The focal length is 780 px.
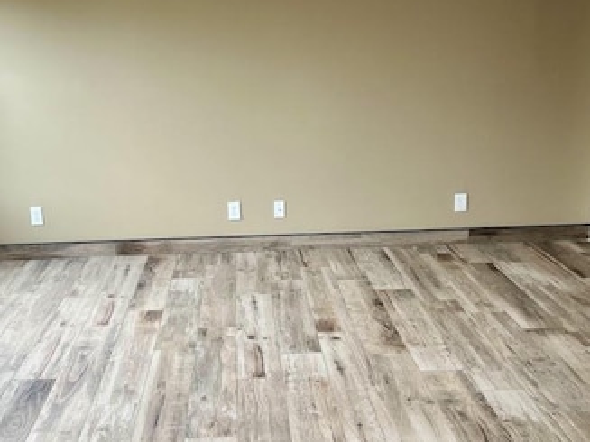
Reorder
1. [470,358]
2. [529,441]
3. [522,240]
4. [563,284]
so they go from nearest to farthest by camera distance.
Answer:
[529,441] → [470,358] → [563,284] → [522,240]

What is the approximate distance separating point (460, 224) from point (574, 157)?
2.79ft

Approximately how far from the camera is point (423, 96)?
5123mm

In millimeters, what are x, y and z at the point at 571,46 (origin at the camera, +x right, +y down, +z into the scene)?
(1749, -1113, 5112)

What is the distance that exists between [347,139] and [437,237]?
0.91 meters

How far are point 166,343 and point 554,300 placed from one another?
2072 millimetres

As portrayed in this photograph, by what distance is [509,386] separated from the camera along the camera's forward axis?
3259 mm

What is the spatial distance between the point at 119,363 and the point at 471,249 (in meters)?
2.64

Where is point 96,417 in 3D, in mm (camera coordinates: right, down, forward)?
(-772, 765, 3003)

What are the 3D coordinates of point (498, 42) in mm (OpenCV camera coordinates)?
(1286, -1132, 5067)

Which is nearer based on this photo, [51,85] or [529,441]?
[529,441]

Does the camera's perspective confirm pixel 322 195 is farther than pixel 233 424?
Yes

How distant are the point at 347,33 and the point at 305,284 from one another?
1.63 metres

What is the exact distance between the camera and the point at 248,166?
203 inches

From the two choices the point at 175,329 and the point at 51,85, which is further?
the point at 51,85

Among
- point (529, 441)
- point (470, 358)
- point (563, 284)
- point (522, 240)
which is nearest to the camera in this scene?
point (529, 441)

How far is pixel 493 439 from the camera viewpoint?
9.33 ft

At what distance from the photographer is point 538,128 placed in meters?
5.23

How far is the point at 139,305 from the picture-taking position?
13.9ft

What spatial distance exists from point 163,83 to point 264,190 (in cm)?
96

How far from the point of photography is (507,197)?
5.35 meters

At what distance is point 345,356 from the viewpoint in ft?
11.7

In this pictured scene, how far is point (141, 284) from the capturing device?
4.61m
